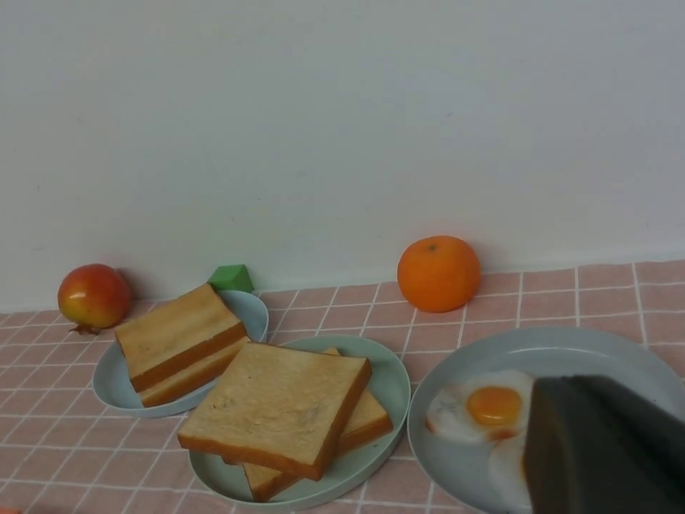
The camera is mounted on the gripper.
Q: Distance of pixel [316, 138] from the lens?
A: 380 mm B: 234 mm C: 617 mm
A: C
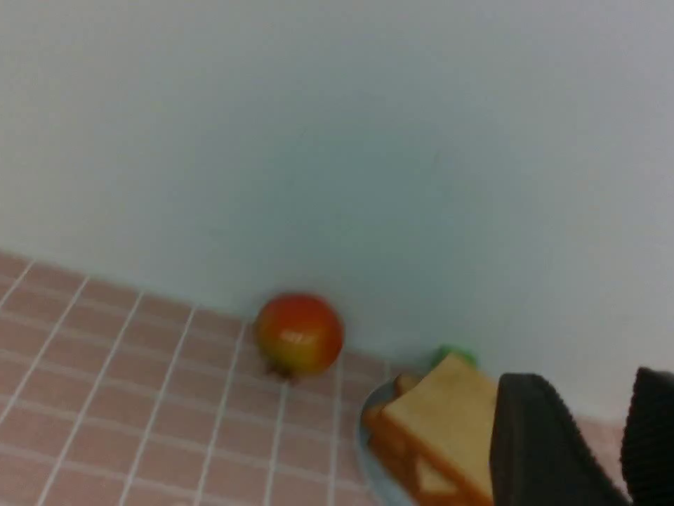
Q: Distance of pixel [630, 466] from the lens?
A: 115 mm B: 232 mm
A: A
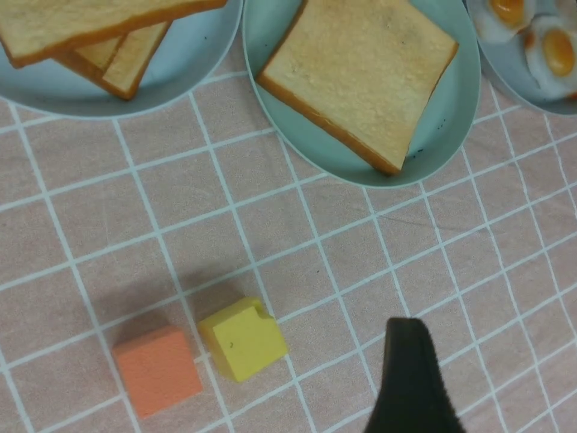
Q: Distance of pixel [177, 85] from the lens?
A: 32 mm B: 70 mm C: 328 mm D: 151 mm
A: C
